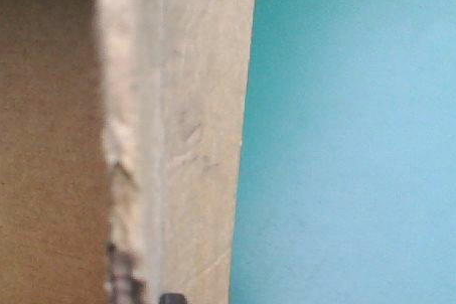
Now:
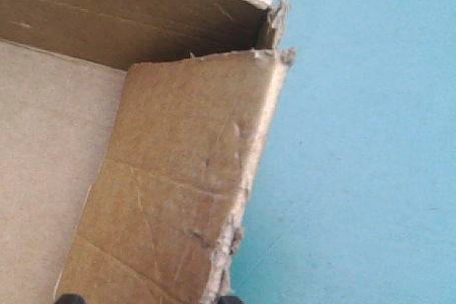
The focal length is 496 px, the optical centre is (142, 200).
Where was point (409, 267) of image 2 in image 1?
out of view
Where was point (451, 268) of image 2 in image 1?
out of view
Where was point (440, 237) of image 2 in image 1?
out of view
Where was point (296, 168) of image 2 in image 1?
[448, 301]
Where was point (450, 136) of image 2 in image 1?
out of view
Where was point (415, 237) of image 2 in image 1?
out of view
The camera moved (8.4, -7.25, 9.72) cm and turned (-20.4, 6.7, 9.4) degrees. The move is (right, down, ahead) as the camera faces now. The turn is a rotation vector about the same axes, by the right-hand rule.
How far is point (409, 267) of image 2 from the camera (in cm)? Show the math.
Same point in image 1: out of view, so can't triangulate
Depth by eye ≈ 25.7 cm
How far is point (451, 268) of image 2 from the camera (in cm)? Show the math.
Same point in image 1: out of view, so can't triangulate
Depth by eye ≈ 25.4 cm
